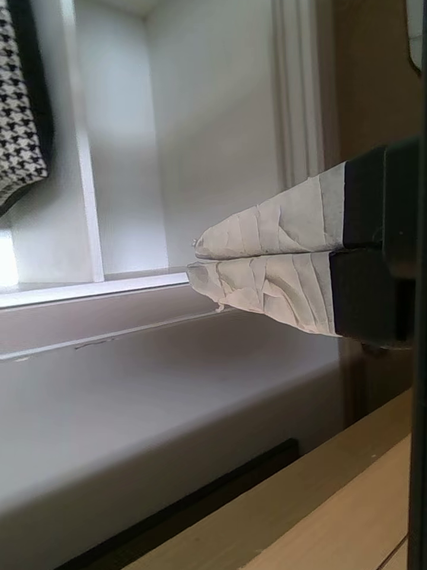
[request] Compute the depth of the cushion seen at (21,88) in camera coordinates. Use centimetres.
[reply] 58.0 centimeters from the camera.
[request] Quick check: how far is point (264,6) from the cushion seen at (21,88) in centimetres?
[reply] Looks like 58.3 centimeters.
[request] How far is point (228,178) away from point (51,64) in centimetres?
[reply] Straight line: 48.7 centimeters.
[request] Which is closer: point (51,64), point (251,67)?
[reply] Point (51,64).
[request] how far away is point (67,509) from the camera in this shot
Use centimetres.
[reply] Somewhere near 43.9 centimeters.
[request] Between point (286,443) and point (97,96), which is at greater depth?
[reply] That would be point (97,96).
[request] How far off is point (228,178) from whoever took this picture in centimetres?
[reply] I'd estimate 100.0 centimeters.
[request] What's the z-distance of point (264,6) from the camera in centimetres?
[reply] Around 86.1 centimeters.
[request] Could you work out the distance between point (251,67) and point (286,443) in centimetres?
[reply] My estimate is 81.9 centimeters.
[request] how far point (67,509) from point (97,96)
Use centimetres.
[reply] I get 101.8 centimeters.
